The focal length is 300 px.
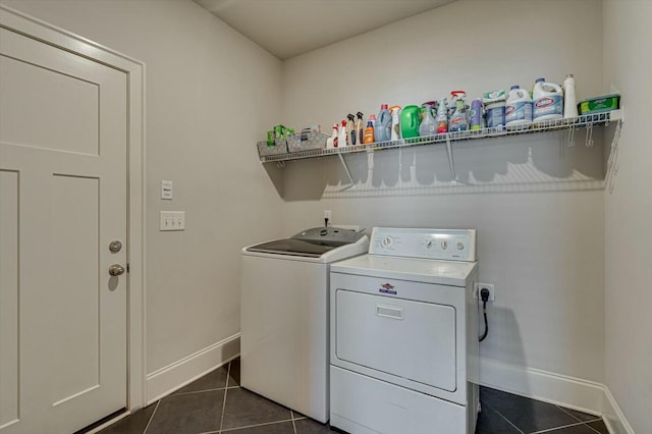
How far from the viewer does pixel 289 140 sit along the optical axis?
2.45 meters

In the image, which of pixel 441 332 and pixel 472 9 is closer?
pixel 441 332

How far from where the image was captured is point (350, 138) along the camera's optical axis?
228cm

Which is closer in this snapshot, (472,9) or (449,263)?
(449,263)

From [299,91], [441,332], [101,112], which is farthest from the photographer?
[299,91]

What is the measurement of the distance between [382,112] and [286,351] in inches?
67.3

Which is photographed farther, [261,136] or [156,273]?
[261,136]

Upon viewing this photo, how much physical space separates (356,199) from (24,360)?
214 centimetres

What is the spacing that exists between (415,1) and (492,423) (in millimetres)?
2698

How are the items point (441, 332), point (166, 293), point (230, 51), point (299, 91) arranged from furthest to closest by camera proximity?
point (299, 91), point (230, 51), point (166, 293), point (441, 332)

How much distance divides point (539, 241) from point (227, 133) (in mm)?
2305

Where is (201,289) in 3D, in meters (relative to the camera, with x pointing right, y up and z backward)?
(-0.90, -0.53, -2.18)

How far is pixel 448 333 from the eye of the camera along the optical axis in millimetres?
1314

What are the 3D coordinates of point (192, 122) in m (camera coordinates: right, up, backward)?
(-0.94, 0.66, -2.11)

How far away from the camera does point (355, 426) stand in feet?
5.11

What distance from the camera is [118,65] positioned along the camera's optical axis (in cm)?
168

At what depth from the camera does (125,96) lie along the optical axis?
1738 millimetres

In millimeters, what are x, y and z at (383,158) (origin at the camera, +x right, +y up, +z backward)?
(457, 466, -2396)

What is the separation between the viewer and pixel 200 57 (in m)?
2.16

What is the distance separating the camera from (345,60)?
2.58 meters

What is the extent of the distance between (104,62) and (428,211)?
218 cm

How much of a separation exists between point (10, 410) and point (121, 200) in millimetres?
1058

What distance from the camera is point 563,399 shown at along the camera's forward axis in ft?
5.87
